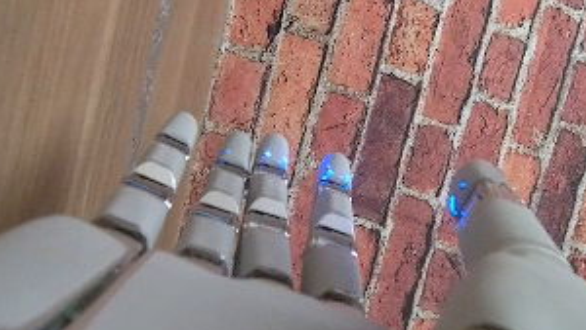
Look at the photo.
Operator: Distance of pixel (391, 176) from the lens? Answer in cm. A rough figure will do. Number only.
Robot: 59
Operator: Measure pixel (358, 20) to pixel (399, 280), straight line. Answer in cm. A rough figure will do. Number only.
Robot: 33
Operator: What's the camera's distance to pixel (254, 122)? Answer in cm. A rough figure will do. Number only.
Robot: 57
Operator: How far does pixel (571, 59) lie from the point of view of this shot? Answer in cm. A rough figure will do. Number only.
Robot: 60
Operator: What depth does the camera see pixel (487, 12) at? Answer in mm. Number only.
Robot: 585
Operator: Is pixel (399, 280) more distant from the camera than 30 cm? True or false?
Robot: true
